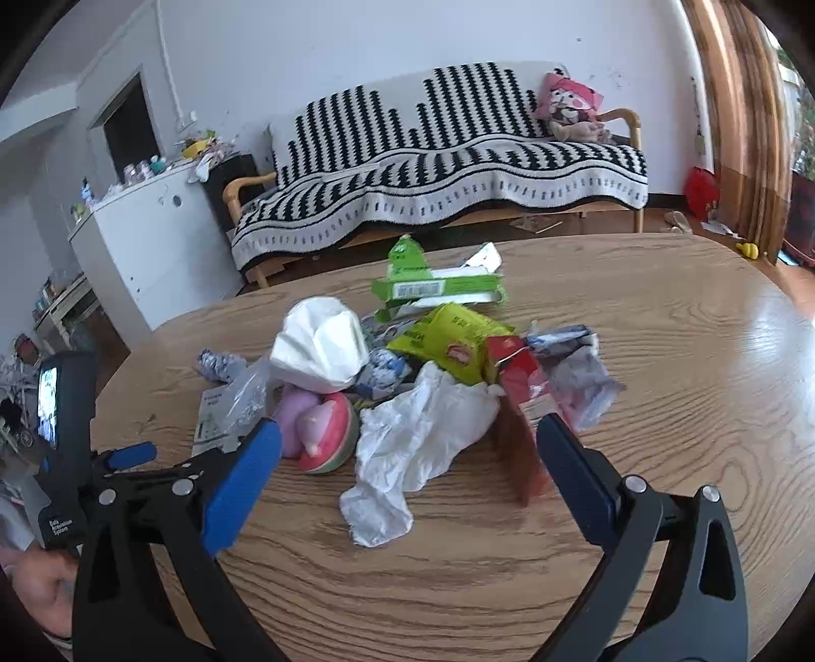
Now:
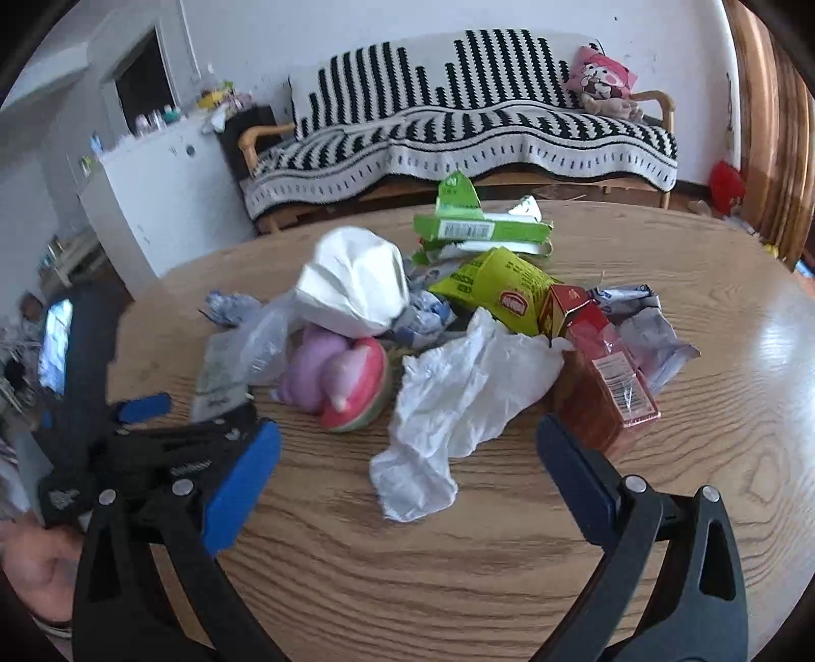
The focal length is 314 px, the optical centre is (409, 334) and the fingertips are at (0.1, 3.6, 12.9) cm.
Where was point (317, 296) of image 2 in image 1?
[287, 361]
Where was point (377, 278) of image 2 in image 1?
[337, 344]
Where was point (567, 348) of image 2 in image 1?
[500, 393]
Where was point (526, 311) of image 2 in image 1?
[470, 361]
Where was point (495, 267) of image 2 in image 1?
[443, 323]
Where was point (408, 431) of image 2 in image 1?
[368, 471]
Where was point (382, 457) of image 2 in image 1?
[350, 493]
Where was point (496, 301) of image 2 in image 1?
[444, 354]
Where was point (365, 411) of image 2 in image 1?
[335, 455]
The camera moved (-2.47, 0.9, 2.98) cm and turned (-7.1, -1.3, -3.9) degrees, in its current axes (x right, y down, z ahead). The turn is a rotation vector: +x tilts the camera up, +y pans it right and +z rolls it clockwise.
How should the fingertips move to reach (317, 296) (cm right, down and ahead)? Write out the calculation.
Match in image 1: (287, 361)
Lens distortion: too large to triangulate
Depth by eye: about 16.4 cm
Right of the camera: about -5.0 cm
Down from the camera: about -2.0 cm
Offset = (right, down, depth) - fingertips = (-5.0, -2.0, 16.4) - (0.1, 3.6, 12.9) = (-5.1, -5.6, 3.5) cm
Would the fingertips close on that exact spot? no
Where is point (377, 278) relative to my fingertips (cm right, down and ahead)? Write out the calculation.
Match in image 1: (337, 344)
Lens distortion: small
Corrected for the turn = (337, 344) rotated by (7.1, 1.3, 3.9) degrees = (345, 300)
Parallax in x = 345 - 377 = -32 px
Pixels from centre = 345 - 409 = -64 px
Depth = (focal length * move right - pixels from centre * move ahead) / parallax = (314 * (-2.47) - (-64) * 2.98) / (-32) = (-775.58 - (-190.72)) / (-32) = -584.86 / (-32) = 18.3 cm
Right of the camera = (x - centre x) * depth / focal length = (377 - 409) * 18.3 / 314 = -1.9 cm
Down from the camera = (y - centre y) * depth / focal length = (278 - 334) * 18.3 / 314 = -3.3 cm
Offset = (right, down, depth) - fingertips = (-1.9, -3.3, 18.3) - (0.1, 3.6, 12.9) = (-2.0, -6.9, 5.4) cm
Would the fingertips close on that exact spot? no
